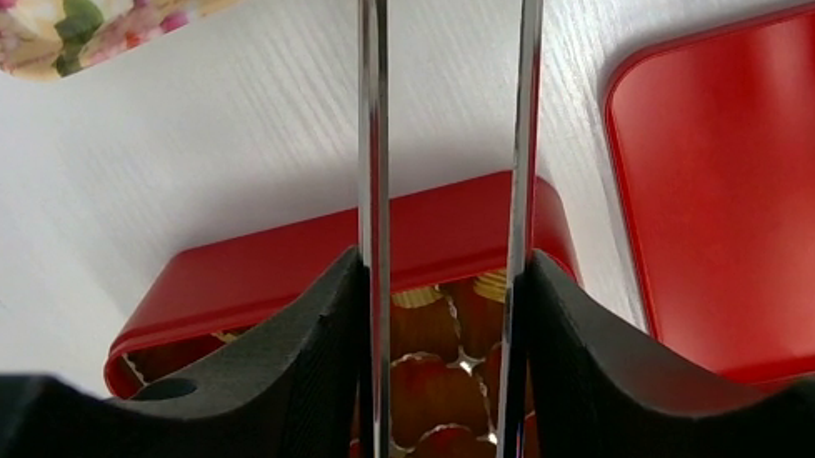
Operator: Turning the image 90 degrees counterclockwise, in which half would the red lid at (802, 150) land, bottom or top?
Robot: Top
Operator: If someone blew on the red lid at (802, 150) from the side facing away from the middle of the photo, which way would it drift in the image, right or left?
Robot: Left
